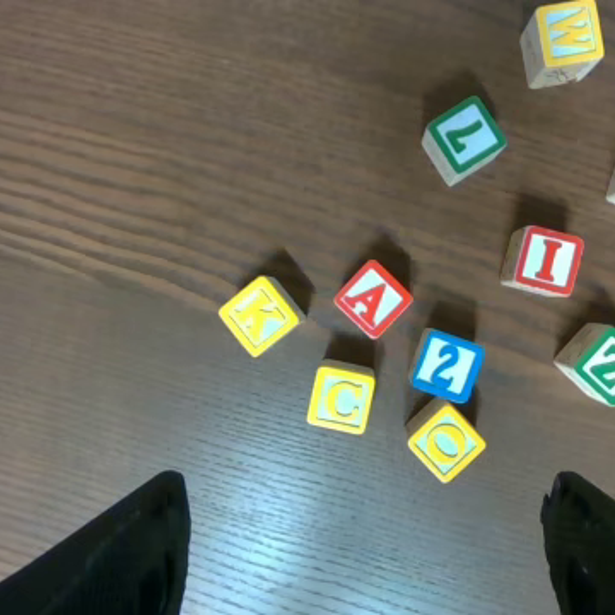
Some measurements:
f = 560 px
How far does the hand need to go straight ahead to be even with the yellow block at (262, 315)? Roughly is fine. Approximately 176 millimeters
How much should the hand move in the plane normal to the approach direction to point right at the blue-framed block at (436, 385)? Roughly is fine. 37 millimeters to the right, then 84 millimeters down
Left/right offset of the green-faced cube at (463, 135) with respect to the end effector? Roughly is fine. 50 millimeters to the right
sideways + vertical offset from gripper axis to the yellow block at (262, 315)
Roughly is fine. 49 millimeters to the left, then 53 millimeters down
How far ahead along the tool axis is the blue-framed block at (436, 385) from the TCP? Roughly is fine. Approximately 161 millimeters
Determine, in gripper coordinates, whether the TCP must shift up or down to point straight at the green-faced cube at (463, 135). Up
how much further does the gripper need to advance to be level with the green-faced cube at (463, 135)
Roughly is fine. Approximately 213 millimeters
